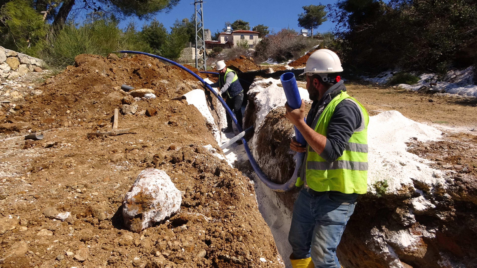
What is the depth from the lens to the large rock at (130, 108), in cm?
495.3
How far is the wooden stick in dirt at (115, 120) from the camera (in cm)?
446.9
